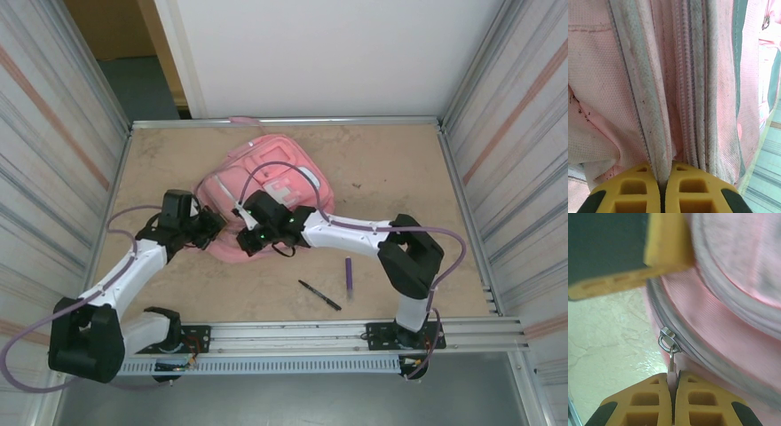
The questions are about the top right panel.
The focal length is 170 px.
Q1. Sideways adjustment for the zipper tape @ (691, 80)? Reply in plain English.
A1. I need to move sideways to line up with the zipper tape @ (691, 80), and the move is 1.2 cm right.

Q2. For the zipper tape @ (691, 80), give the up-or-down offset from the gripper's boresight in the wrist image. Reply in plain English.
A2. To bring the jaws onto the zipper tape @ (691, 80) vertically in the wrist view, the gripper should travel 5.0 cm up.

